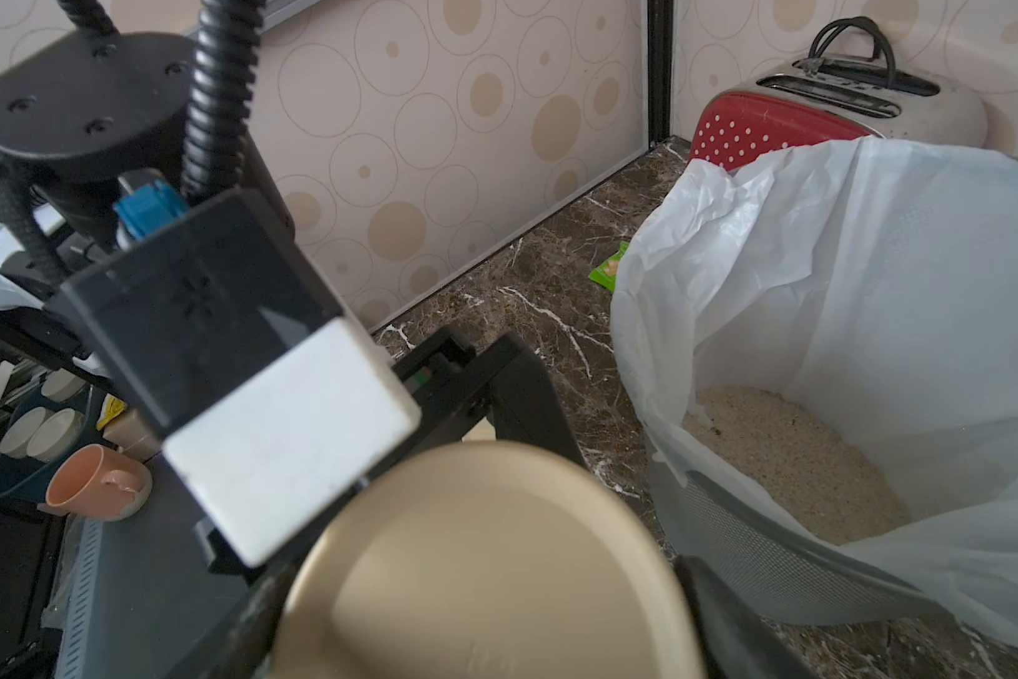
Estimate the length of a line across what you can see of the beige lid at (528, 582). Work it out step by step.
True span ≈ 7.1 cm
Edges: (295, 582), (676, 582)
Span in pixels = 676 - 295 = 381 px
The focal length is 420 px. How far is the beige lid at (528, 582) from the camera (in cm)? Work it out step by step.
Distance = focal length * true span / span in pixels = 420 * 7.1 / 381 = 7.8 cm
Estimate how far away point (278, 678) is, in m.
0.073
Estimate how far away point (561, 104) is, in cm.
73.7
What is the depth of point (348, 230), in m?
0.686
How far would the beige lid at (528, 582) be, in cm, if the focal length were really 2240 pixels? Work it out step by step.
Distance = focal length * true span / span in pixels = 2240 * 7.1 / 381 = 41.7 cm
